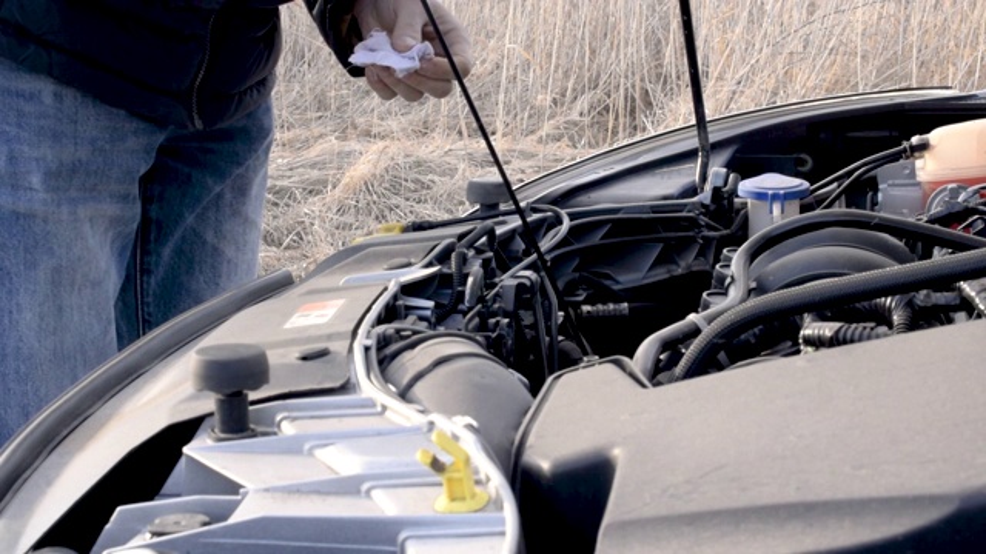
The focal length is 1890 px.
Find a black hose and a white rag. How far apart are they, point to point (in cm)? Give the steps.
Black hose: pixel (860, 166), depth ≈ 247.5 cm
White rag: pixel (389, 54), depth ≈ 224.9 cm
Difference across the image ≈ 61.8 cm
Depth difference = 247.5 - 224.9 = 22.6 cm
Total distance = √(difference across the image² + depth difference²) = √(61.8² + 22.6²) = 65.8 cm
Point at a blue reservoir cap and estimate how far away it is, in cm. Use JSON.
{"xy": [774, 188], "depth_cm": 226.7}
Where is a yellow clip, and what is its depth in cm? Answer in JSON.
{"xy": [453, 477], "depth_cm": 151.2}
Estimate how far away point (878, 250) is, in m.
2.043
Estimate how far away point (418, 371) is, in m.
1.758
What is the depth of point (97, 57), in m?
2.162
